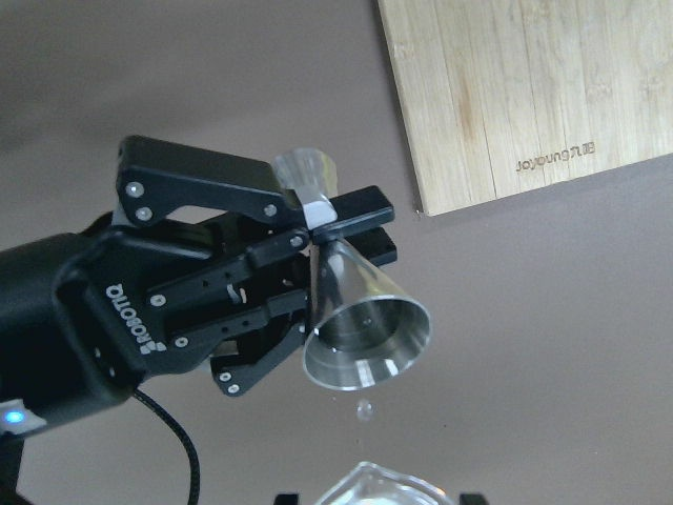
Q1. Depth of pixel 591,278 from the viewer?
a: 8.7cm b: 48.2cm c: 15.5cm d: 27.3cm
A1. b

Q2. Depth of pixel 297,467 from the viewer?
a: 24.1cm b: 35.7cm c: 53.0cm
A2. c

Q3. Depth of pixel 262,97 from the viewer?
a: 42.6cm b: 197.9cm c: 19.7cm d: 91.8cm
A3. a

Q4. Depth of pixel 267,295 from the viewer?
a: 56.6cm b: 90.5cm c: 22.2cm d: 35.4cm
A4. c

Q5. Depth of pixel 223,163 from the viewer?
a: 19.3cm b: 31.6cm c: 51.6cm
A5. a

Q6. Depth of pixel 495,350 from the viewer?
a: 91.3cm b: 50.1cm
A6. b

